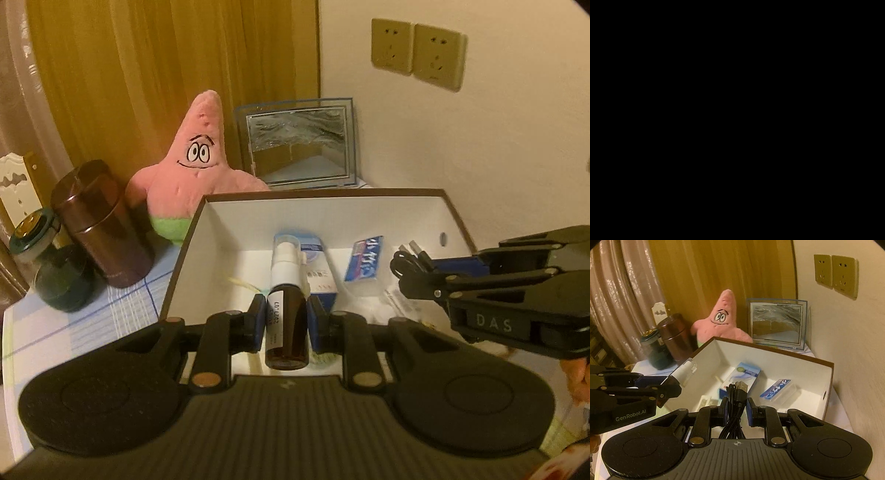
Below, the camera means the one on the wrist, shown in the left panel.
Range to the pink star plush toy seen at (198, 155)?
0.389 m
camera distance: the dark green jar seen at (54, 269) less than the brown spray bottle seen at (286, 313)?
No
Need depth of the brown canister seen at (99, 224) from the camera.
0.324 m
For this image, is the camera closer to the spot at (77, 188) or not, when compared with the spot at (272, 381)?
No
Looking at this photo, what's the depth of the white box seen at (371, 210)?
0.369 m
